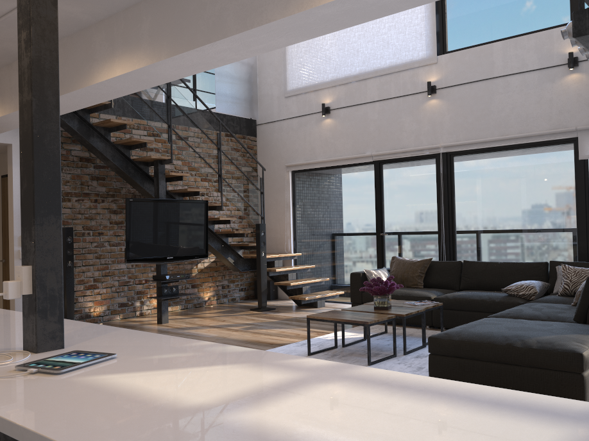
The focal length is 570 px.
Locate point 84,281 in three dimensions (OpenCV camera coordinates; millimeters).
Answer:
(-2592, 756, 7048)

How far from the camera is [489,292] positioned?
6026 millimetres

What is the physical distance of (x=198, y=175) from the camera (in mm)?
8472

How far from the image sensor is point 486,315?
567 centimetres

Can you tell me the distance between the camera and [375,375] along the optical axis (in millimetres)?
1503

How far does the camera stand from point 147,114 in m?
6.67

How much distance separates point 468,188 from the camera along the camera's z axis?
7153 millimetres

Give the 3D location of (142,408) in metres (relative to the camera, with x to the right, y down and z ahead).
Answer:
(-0.34, 0.42, 1.28)

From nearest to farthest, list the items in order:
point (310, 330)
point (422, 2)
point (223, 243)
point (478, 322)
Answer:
point (422, 2) → point (478, 322) → point (310, 330) → point (223, 243)

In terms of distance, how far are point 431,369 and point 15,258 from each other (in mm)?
4837

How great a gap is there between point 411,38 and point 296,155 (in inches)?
97.1

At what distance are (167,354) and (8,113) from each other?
422 cm

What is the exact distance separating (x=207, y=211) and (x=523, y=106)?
404cm

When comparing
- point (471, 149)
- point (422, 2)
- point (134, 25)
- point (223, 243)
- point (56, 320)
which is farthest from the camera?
point (223, 243)

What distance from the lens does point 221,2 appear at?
3.31 m

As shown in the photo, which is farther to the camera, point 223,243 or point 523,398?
point 223,243

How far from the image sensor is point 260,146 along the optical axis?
30.8 feet

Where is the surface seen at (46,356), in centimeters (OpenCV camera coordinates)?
(-81, 45, 187)

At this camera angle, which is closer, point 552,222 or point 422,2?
point 422,2

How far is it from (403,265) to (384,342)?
1.70 m

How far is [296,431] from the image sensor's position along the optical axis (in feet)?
3.63

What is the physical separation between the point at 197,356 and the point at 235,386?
395mm

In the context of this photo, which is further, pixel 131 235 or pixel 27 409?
pixel 131 235
